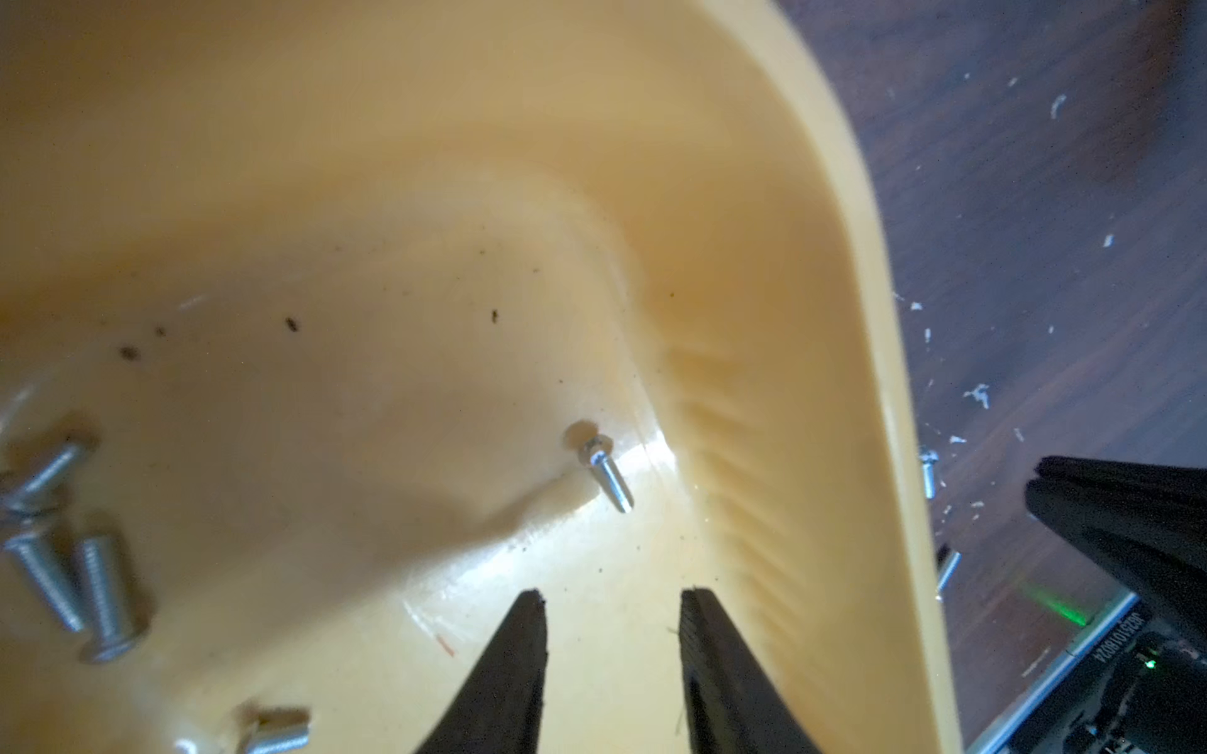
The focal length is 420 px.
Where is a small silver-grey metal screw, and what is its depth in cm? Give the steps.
Position in the image: (115, 624)
Endpoints: (108, 534), (114, 658)
Size in pixels = sqrt((114 - 108)^2 + (658 - 534)^2) = 124 px
Real size ≈ 2.4 cm
Distance = focal length * real size / size in pixels = 420 * 2.4 / 124 = 8.1 cm
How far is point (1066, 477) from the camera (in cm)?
12.5
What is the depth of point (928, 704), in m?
0.087
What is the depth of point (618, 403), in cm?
11.7
